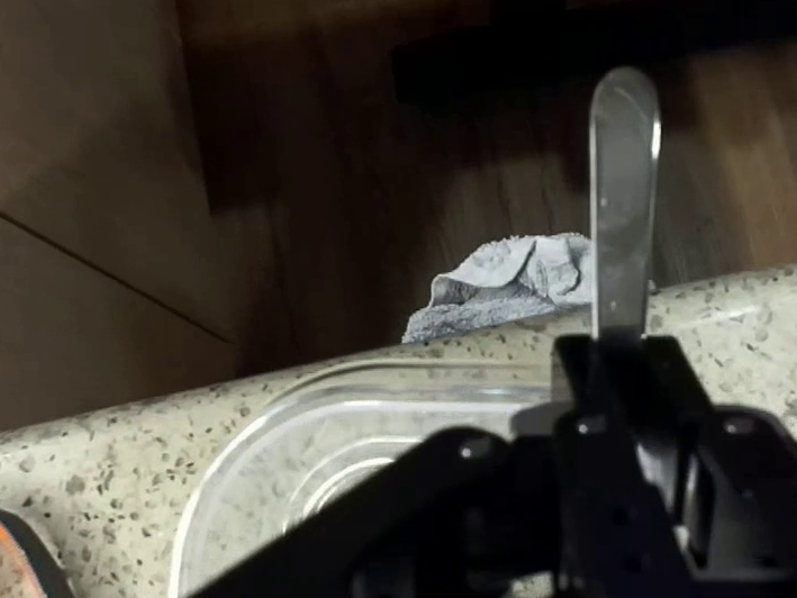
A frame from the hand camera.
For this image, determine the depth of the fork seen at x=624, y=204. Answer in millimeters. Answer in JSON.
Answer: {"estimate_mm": 152}
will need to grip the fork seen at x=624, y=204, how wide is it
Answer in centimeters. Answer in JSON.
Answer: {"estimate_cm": 1.2}
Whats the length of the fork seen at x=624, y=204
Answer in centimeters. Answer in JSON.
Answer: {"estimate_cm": 5.0}
